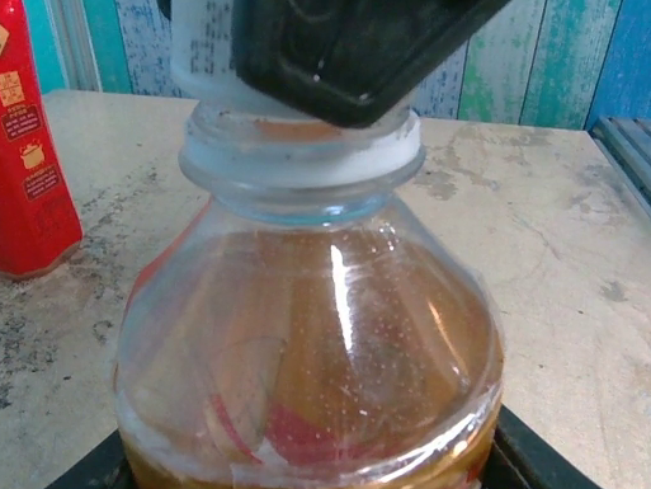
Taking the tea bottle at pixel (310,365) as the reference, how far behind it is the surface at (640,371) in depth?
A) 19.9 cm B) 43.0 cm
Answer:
A)
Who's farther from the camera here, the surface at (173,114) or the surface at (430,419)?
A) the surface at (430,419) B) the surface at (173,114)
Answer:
B)
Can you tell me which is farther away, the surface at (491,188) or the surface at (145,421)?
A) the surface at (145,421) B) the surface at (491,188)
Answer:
B)
